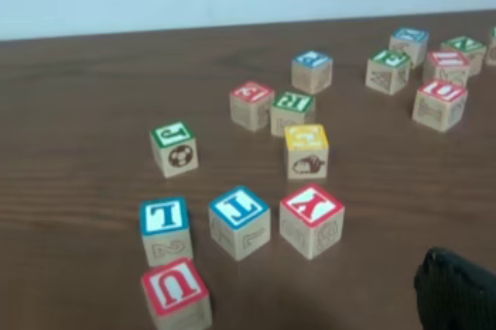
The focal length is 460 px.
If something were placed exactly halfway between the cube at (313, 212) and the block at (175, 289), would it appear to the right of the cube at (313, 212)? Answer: no
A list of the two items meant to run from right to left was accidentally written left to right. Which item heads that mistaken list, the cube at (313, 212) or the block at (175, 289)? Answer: the block
